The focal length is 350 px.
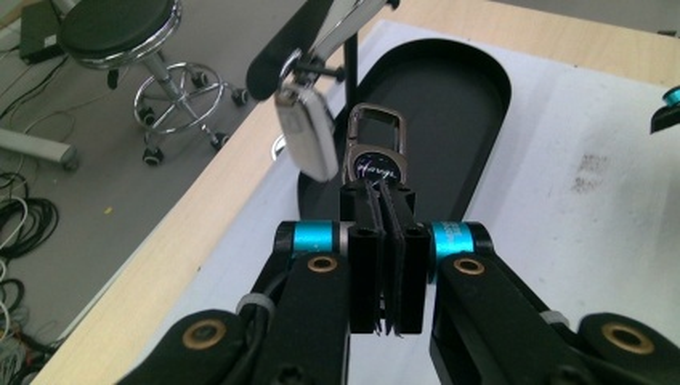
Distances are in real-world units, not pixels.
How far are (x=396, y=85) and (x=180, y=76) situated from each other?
1126 millimetres

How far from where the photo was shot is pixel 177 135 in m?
1.271

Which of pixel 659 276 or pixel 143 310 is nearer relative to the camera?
pixel 659 276

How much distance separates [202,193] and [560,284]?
366 mm

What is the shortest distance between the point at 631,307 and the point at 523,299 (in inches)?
11.92

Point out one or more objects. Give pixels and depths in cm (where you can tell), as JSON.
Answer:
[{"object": "silver tag", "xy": [307, 133], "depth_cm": 21.1}, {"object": "key fob", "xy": [374, 164]}]

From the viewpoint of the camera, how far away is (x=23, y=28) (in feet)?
5.379

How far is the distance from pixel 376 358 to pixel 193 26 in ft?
5.732

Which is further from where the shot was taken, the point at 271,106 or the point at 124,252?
the point at 124,252

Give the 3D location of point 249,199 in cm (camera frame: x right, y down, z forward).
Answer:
(-9.4, 0.7, 36.1)

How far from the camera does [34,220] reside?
115.5cm

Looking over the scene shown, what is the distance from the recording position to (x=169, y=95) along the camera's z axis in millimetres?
1146

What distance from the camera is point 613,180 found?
33.1cm

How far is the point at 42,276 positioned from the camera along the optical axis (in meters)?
1.061

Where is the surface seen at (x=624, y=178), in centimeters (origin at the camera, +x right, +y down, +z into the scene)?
(27.3, -1.3, 33.1)

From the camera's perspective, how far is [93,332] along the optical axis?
0.330 m

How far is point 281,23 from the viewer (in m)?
1.542

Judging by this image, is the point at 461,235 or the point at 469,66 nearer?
the point at 461,235
